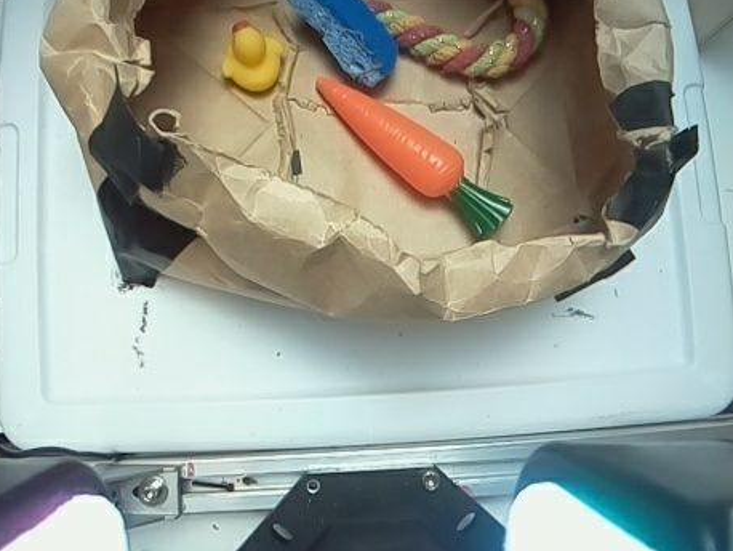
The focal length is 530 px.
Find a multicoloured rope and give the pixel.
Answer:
(490, 56)

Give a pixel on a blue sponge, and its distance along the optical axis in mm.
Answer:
(340, 18), 281 mm

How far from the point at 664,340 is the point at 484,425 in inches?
4.42

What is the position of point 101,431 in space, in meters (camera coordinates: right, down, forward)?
(-0.143, 0.084, 0.266)

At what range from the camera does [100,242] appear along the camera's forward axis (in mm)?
280

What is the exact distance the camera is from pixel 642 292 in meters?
0.305

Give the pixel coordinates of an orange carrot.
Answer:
(399, 146)

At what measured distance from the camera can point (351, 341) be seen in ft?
0.939

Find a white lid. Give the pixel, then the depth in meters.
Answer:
(373, 362), 0.286 meters

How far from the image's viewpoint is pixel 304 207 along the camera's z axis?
17.8 centimetres

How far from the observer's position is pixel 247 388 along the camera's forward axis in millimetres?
278

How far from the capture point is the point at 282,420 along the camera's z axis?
10.88 inches

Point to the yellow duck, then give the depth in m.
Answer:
(250,58), 0.282 m

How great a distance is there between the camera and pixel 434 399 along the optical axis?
0.937 feet

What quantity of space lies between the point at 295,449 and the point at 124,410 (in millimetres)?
96

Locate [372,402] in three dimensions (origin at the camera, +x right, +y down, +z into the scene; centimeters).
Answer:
(0.4, 6.8, 28.2)

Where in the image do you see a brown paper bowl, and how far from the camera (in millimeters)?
(293,226), 176 millimeters

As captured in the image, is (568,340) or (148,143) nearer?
(148,143)

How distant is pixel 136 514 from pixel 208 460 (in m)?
0.049

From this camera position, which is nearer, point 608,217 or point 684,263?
point 608,217

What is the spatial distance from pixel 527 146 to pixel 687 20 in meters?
0.134

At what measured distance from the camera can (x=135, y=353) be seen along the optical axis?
274 mm
